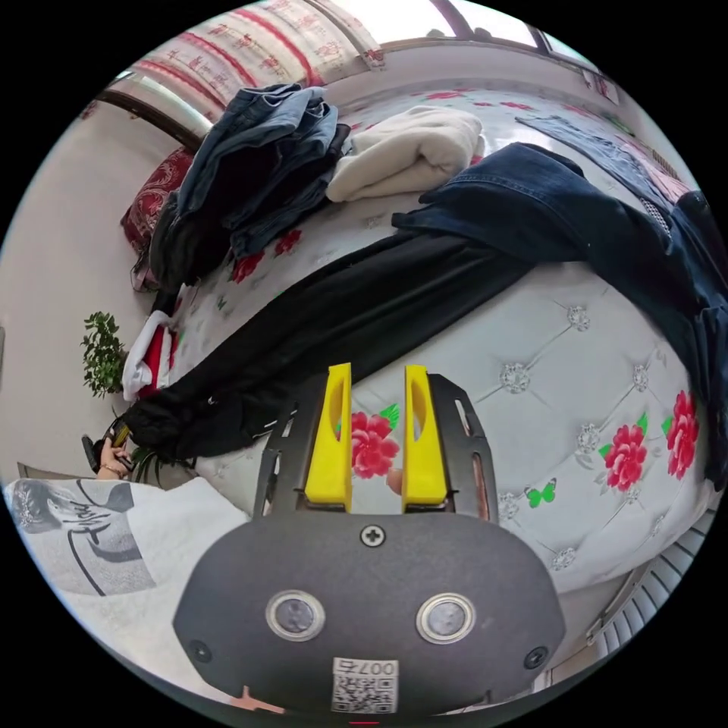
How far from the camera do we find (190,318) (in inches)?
24.77

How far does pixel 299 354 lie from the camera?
318 millimetres

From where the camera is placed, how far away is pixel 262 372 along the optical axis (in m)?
0.345

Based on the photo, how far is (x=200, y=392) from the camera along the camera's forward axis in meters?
0.391

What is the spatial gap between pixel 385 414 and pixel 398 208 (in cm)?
36.1

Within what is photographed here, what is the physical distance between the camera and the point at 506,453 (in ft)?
0.614

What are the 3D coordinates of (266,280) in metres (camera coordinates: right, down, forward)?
(-0.229, -0.206, 0.435)

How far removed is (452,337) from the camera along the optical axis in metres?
0.238

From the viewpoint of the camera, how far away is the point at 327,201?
40.1 cm

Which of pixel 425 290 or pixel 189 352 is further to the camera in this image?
pixel 189 352

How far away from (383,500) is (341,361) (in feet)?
0.616

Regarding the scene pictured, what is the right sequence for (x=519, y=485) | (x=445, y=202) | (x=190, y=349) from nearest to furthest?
(x=519, y=485) → (x=445, y=202) → (x=190, y=349)

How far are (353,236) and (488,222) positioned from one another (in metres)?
0.236

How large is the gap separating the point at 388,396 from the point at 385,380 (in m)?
0.020

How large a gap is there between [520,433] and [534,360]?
3.19 inches

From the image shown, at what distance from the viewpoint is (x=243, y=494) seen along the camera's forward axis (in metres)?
0.325

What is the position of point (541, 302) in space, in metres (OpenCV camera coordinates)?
(0.214, -0.083, 0.199)

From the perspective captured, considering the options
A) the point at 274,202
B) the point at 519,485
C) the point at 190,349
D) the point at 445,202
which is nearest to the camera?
the point at 519,485

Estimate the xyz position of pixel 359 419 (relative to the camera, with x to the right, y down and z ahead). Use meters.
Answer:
(-0.009, 0.062, 0.266)

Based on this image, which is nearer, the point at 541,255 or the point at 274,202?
the point at 541,255

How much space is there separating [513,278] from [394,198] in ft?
0.923

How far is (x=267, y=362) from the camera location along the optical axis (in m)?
0.341

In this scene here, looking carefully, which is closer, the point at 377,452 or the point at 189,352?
the point at 377,452
